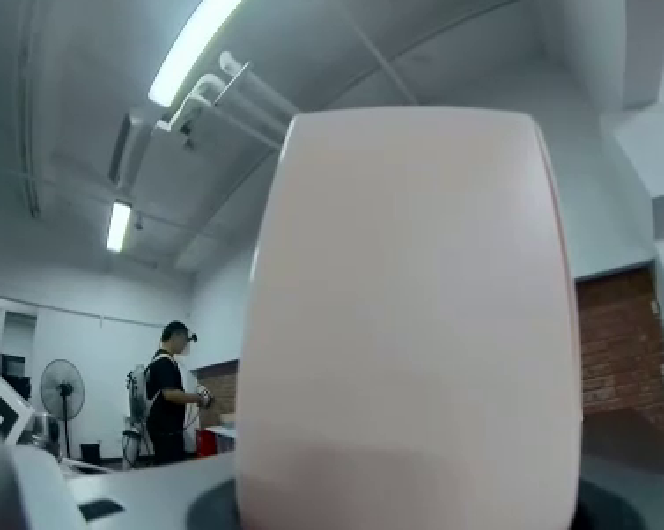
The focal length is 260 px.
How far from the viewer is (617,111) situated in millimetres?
746

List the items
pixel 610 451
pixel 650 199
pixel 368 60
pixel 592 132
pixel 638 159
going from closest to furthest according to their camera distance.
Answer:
pixel 610 451, pixel 650 199, pixel 638 159, pixel 592 132, pixel 368 60

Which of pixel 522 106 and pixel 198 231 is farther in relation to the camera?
pixel 198 231

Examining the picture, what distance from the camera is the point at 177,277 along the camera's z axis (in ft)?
16.06

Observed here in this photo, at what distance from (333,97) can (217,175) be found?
160.6cm

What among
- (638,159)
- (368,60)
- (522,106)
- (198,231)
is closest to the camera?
(638,159)

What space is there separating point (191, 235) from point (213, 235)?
39.8cm

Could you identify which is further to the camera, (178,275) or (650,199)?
(178,275)

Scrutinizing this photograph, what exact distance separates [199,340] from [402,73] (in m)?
4.32

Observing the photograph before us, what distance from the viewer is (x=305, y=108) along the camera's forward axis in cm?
224.0

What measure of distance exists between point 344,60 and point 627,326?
2.50m

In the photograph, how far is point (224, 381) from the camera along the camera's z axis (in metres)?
3.48

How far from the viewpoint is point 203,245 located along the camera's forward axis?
4303 mm

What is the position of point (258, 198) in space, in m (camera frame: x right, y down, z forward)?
(-0.880, -0.785, 3.247)

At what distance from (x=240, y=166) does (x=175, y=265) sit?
2788 mm

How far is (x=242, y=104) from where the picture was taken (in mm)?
1851

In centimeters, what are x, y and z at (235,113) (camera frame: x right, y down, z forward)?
(-82.9, -122.2, 212.8)

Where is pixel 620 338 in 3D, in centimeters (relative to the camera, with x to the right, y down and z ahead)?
(132.1, 31.1, 73.1)

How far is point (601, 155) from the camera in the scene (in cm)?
92.0

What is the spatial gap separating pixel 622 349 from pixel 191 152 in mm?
3727

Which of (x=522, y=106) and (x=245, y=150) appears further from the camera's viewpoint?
(x=245, y=150)

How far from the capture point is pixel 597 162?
3.049 ft

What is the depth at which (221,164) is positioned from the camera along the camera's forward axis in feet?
9.43
